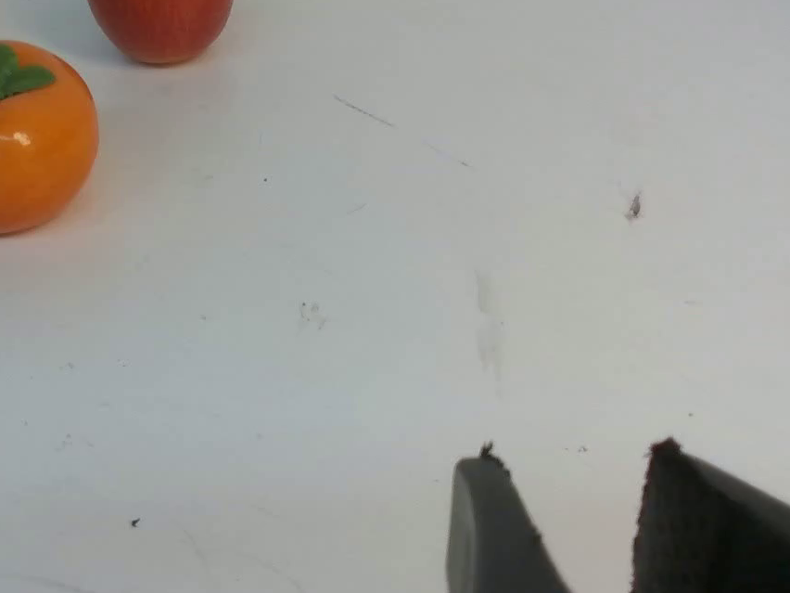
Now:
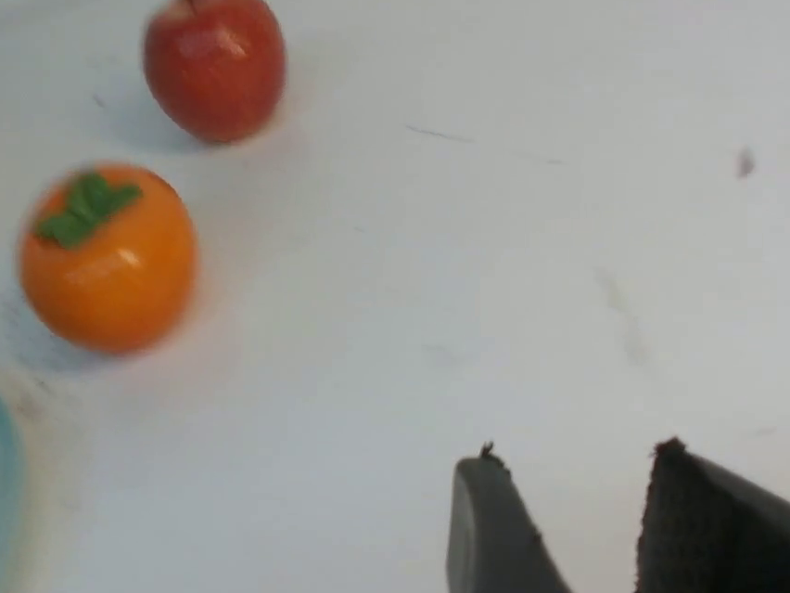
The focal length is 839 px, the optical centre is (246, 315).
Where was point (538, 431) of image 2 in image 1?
[386, 414]
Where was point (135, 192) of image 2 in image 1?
[46, 76]
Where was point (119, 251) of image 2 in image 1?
[12, 130]
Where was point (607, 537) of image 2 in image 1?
[427, 524]
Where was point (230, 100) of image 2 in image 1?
[167, 19]
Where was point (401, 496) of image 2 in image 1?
[239, 443]
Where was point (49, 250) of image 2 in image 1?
out of view
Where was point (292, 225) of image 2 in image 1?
[196, 162]
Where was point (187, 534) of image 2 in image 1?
[6, 432]
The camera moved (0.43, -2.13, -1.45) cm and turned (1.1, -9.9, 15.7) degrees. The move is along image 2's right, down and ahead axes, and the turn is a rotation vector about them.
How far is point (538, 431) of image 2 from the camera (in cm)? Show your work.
Same point in image 1: (386, 414)
Lens distortion: small
Without the rotation = (386, 414) rotated by (-1.1, 9.9, -15.7) degrees = (565, 371)
Parallax in y = 371 - 431 = -60 px
Pixels from centre = 371 - 315 = 56 px
Depth = (focal length * move down - pixels from centre * move ahead) / parallax = (839 * (-2.13) - 56 * (-1.45)) / (-60) = (-1787.07 - (-81.2)) / (-60) = -1705.87 / (-60) = 28.4 cm
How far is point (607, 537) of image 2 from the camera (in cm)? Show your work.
Same point in image 1: (427, 524)
Lens distortion: small
Without the rotation = (427, 524) rotated by (-1.1, 9.9, -15.7) degrees = (643, 473)
Parallax in y = 473 - 537 = -64 px
Pixels from centre = 473 - 315 = 158 px
Depth = (focal length * move down - pixels from centre * move ahead) / parallax = (839 * (-2.13) - 158 * (-1.45)) / (-64) = (-1787.07 - (-229.1)) / (-64) = -1557.97 / (-64) = 24.3 cm
